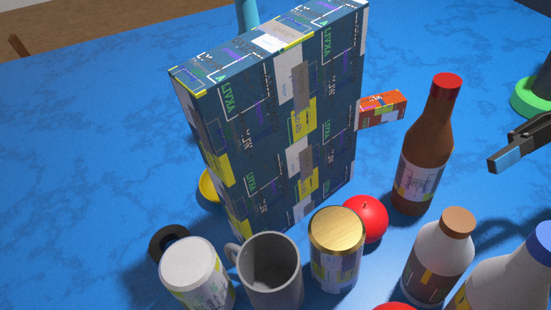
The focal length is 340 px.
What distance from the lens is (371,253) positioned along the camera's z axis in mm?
489

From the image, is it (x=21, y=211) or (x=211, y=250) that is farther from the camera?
(x=21, y=211)

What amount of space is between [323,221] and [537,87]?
0.512m

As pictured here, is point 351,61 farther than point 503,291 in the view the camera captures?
Yes

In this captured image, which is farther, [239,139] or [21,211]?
[21,211]

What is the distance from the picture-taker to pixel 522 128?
1.217ft

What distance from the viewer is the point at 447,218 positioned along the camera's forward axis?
329mm

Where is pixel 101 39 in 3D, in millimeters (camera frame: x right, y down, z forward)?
(-539, -357, 1048)

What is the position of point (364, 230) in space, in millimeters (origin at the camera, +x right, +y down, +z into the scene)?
(101, 85, 384)

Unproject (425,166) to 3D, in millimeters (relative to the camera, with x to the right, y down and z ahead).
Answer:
(193, 15, 436)

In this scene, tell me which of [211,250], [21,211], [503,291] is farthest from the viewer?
[21,211]

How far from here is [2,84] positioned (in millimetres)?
931

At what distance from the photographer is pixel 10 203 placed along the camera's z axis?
0.632 m

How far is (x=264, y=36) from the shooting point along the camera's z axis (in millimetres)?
334

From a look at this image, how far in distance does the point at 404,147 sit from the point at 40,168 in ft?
2.274

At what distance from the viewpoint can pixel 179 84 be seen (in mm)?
303

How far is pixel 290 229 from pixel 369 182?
158 millimetres

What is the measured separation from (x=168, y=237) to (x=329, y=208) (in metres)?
0.273

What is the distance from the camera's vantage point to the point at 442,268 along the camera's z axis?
1.143ft

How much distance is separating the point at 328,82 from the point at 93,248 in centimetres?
45.4

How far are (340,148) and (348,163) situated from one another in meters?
0.052

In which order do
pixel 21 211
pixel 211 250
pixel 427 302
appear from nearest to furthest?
pixel 211 250 → pixel 427 302 → pixel 21 211

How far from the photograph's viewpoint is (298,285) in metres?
0.402
